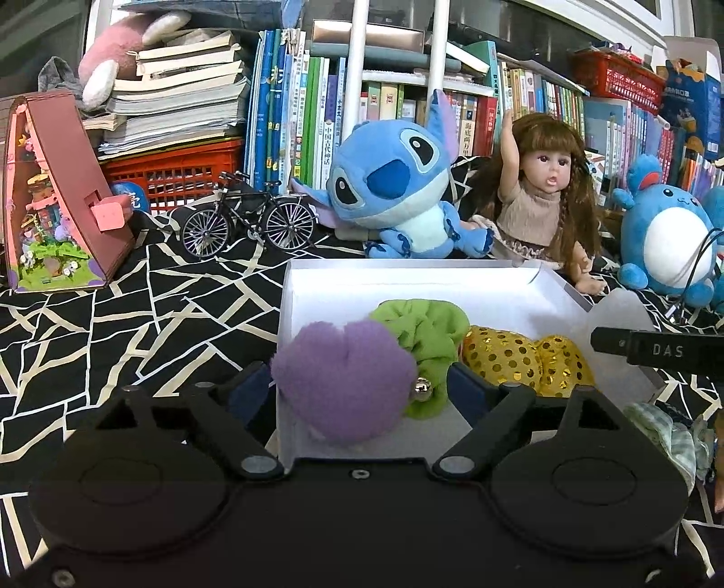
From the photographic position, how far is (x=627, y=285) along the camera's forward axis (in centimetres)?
41.4

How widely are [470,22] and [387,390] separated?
2.667 feet

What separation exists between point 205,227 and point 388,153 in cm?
23.8

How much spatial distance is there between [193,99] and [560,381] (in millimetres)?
487

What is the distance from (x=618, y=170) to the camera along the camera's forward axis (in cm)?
47.6

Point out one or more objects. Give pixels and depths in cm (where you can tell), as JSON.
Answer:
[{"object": "gold sequin pouch", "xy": [521, 358], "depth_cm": 22.1}, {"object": "green scrunchie", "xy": [426, 335], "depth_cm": 20.7}, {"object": "pink house model", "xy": [54, 195]}, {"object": "Stitch plush", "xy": [398, 186], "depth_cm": 34.8}, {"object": "round blue plush", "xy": [665, 235]}, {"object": "doll", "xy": [539, 195], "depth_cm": 39.6}]

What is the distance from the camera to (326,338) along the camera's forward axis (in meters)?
0.186

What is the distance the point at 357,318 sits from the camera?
30.1 centimetres

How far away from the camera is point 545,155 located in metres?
0.360

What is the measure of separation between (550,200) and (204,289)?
443mm

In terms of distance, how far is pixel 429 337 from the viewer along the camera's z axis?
0.681 ft

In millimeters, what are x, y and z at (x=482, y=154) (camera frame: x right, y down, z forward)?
(188, -202, 467)

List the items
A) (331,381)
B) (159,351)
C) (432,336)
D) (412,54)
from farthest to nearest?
(412,54)
(159,351)
(432,336)
(331,381)

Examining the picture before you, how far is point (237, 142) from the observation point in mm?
386

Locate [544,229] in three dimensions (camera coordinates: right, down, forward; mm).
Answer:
(256, -77, 414)

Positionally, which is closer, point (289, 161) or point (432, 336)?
point (432, 336)

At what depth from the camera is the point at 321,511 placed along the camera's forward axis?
46 millimetres

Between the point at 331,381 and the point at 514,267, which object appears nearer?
the point at 331,381
